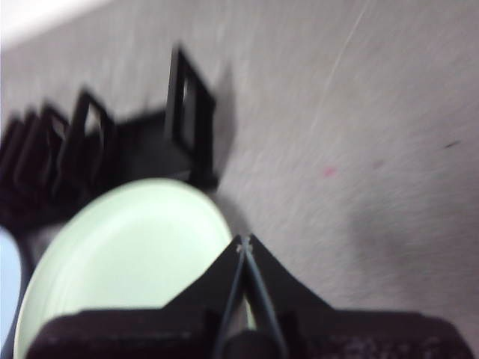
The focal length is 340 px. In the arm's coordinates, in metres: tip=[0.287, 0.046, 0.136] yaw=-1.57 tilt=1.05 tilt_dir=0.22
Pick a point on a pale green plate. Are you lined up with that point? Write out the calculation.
Pale green plate: pixel (140, 243)
Going straight down, the gripper lands at: (308, 320)
Error right in the picture ≈ -0.149 m
Error up in the picture ≈ 0.079 m
Picture right, in the arm's axes = (cos(yaw), sin(yaw)) = (cos(-1.57), sin(-1.57)) = (0.001, -1.000)
Picture up, in the arm's axes = (-sin(yaw), cos(yaw)) = (1.000, 0.001)
Move = error right × picture right + error up × picture up = -0.149 × (0.001, -1.000) + 0.079 × (1.000, 0.001) = (0.079, 0.149) m
New position = tip + move = (0.287, 0.046) + (0.079, 0.149) = (0.366, 0.195) m
Length of the move = √(0.079² + 0.149²) = 0.169 m
Lined up (within 0.02 m)? 0.169 ≥ 0.02, so no
